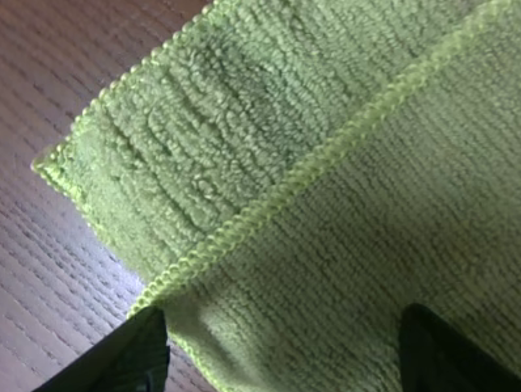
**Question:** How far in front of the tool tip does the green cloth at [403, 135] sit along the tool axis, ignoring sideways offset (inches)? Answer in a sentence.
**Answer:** Projected onto the approach axis, the distance from the fingertips to the green cloth comes to 0.7 in.

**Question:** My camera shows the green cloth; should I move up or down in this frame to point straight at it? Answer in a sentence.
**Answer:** From the wrist cam's viewpoint, getting the tool on the green cloth means going up.

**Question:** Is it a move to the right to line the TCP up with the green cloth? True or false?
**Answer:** True.

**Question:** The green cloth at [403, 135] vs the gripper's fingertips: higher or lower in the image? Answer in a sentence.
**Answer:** In the image, the green cloth at [403, 135] appears higher than the gripper's fingertips.

